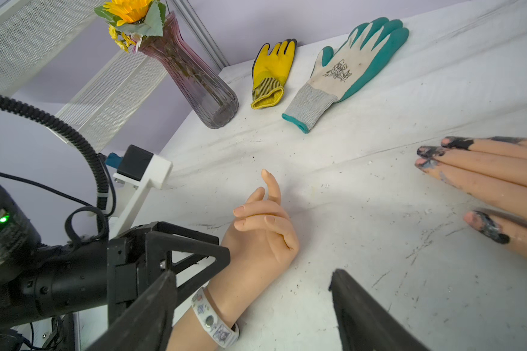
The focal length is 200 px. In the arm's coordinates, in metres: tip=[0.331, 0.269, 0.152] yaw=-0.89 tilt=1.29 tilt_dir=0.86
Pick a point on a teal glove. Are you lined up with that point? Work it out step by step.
Teal glove: pixel (342, 73)
Going straight down, the gripper lands at: (333, 327)
Gap right in the image ≈ 0.106 m
Gap up in the image ≈ 0.303 m
Image right, in the arm's axes = (cos(yaw), sin(yaw)) = (cos(-0.89), sin(-0.89)) = (0.629, -0.777)
Image up, in the arm's axes = (-sin(yaw), cos(yaw)) = (0.777, 0.629)
Move = gap right × image right + gap up × image up = 0.106 × (0.629, -0.777) + 0.303 × (0.777, 0.629) = (0.302, 0.108) m
New position = tip + move = (0.331, 0.269) + (0.302, 0.108) = (0.633, 0.377) m
Distance to move = √(0.302² + 0.108²) = 0.321 m
Lined up (within 0.02 m)? 0.321 ≥ 0.02, so no
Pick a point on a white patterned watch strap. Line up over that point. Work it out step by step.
White patterned watch strap: pixel (223, 335)
Going straight down, the gripper lands at: (333, 327)
Gap right in the image ≈ -0.095 m
Gap up in the image ≈ -0.003 m
Image right, in the arm's axes = (cos(yaw), sin(yaw)) = (cos(-0.89), sin(-0.89)) = (0.629, -0.777)
Image up, in the arm's axes = (-sin(yaw), cos(yaw)) = (0.777, 0.629)
Move = gap right × image right + gap up × image up = -0.095 × (0.629, -0.777) + (-0.003) × (0.777, 0.629) = (-0.062, 0.072) m
New position = tip + move = (0.331, 0.269) + (-0.062, 0.072) = (0.269, 0.341) m
Distance to move = √((-0.062)² + 0.072²) = 0.095 m
Lined up to begin with (within 0.02 m)? 0.095 ≥ 0.02, so no
